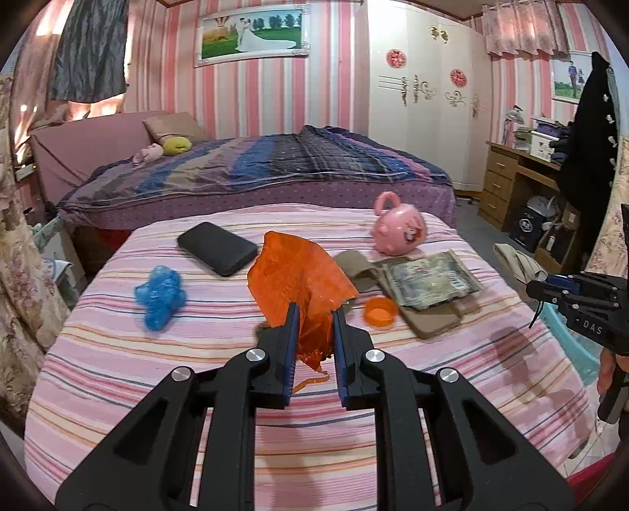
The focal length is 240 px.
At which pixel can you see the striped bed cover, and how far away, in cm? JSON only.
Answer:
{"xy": [157, 361], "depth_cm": 20.2}

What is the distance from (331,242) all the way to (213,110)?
2.805 metres

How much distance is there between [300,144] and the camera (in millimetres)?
1496

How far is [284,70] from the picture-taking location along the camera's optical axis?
86.64 inches

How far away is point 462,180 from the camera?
2.357m

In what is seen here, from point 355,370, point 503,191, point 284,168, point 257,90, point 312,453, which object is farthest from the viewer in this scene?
point 257,90

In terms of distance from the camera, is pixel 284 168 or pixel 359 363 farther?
pixel 284 168

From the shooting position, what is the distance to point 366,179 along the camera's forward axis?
91.8cm

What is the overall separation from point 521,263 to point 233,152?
4.529ft

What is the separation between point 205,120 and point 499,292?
3.082m

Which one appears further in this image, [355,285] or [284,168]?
[284,168]

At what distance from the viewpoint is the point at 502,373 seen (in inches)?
7.05

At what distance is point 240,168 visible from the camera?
3.136 feet

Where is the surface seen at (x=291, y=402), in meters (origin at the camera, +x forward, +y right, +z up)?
(0.183, -0.020, -0.134)

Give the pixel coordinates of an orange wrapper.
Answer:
(295, 275)

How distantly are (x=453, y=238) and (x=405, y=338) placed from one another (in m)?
0.285

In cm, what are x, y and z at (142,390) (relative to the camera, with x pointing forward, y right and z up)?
(16.7, -17.2, -14.1)

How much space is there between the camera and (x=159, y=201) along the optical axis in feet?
2.806

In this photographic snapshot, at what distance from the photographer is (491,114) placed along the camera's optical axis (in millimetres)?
1963
